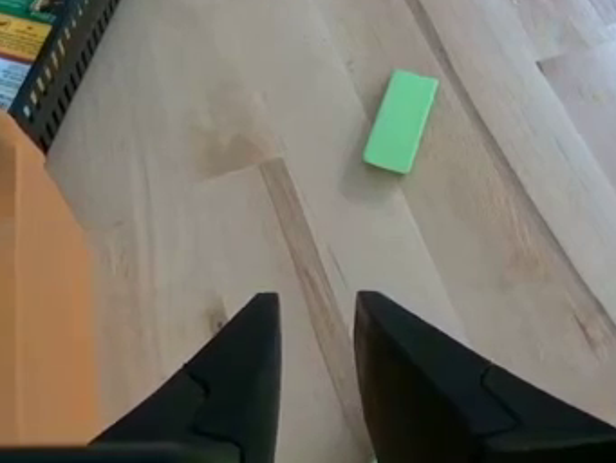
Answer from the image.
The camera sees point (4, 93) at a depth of 10.5 in.
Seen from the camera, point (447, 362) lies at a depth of 3.1 in.
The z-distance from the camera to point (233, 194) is 10.3 in.
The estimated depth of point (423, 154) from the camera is 10.7 in.
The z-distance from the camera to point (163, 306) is 9.5 in.
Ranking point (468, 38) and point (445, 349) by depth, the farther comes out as point (468, 38).
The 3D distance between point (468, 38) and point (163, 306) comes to 7.7 in.
